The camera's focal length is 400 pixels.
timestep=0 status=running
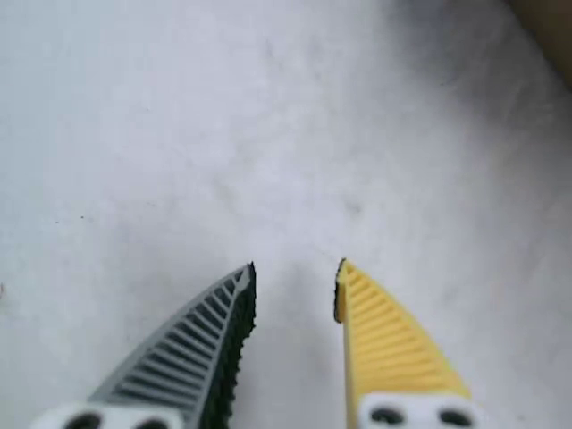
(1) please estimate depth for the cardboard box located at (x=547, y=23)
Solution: 15.6 centimeters or so.
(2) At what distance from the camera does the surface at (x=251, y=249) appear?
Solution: I'd estimate 20.2 centimeters.
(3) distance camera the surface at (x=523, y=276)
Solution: Roughly 15.4 centimeters.
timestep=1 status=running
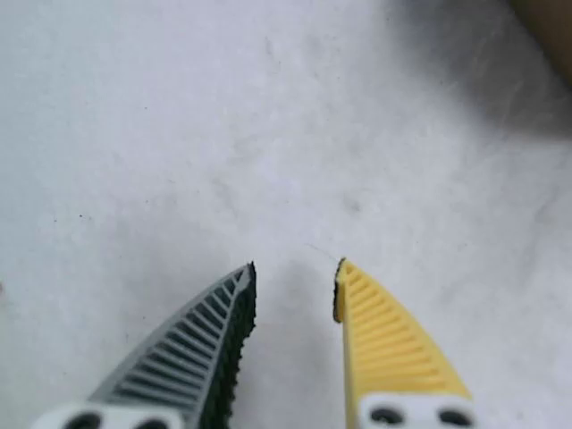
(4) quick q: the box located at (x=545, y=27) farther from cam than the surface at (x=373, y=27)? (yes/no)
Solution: No.
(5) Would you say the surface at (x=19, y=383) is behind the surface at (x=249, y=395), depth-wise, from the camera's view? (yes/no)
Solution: Yes.
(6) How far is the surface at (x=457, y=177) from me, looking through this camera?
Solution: 17.1 centimeters from the camera.
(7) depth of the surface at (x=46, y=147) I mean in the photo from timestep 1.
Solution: Looks like 26.8 centimeters.
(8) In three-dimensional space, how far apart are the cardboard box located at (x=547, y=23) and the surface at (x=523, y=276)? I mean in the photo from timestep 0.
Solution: I get 9.9 centimeters.
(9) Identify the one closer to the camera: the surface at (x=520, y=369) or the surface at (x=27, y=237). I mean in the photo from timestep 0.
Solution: The surface at (x=520, y=369), by the look of it.
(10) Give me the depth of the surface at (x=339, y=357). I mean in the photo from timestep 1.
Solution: Roughly 17.3 centimeters from the viewpoint.
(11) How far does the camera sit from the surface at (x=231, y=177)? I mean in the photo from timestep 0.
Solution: Its depth is about 21.6 centimeters.
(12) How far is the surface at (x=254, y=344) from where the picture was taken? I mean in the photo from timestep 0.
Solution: The depth is 18.9 centimeters.
